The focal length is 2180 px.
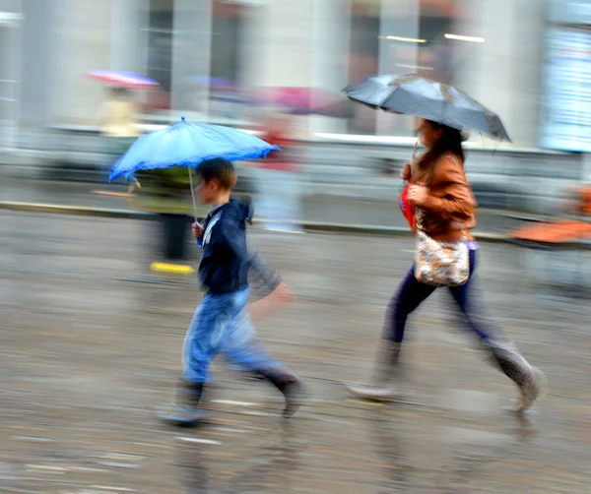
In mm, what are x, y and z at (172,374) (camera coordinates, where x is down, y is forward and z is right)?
(768, 13102, -739)

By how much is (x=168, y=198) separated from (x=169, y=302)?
4.81 feet

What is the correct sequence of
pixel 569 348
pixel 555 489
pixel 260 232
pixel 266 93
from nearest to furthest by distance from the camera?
1. pixel 555 489
2. pixel 569 348
3. pixel 260 232
4. pixel 266 93

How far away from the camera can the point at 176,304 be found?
17234 millimetres

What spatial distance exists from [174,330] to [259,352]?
4334mm

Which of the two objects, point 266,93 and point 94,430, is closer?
point 94,430

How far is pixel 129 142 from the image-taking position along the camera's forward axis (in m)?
24.7

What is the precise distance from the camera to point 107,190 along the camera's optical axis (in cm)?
3353

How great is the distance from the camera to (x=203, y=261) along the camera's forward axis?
10789mm

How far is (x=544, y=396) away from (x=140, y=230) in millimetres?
13555

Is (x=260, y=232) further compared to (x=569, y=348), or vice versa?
(x=260, y=232)

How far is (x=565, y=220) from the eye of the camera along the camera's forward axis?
2081 cm

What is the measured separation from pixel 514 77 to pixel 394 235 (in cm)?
714

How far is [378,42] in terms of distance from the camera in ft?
117

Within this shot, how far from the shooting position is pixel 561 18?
2987 centimetres

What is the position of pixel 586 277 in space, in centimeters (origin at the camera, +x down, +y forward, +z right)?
(28, 2045, 274)

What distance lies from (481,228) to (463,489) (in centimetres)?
1938

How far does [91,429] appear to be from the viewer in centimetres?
1086

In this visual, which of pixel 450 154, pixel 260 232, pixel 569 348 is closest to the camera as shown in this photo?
pixel 450 154

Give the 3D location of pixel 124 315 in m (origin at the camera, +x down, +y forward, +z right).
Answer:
(0.51, 16.28, -1.28)

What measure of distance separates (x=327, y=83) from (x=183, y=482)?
26135 millimetres

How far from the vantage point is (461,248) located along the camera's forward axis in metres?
11.7

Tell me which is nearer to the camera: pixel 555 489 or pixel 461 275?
pixel 555 489
